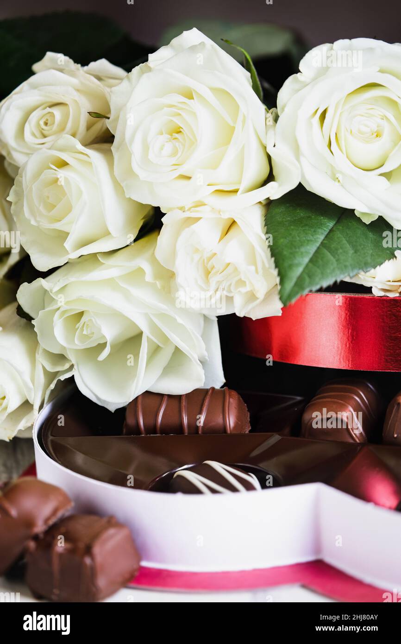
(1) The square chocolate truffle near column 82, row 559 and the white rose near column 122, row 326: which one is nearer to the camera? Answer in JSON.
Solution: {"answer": "square chocolate truffle"}
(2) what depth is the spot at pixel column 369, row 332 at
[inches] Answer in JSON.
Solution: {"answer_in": 11.2}
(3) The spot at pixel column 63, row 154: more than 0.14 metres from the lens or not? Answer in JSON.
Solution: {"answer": true}
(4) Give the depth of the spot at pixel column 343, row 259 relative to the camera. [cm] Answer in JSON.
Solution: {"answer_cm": 26.4}
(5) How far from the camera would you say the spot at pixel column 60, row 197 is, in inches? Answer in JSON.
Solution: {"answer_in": 11.3}
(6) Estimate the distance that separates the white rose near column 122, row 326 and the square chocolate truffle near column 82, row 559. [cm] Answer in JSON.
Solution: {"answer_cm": 7.8}
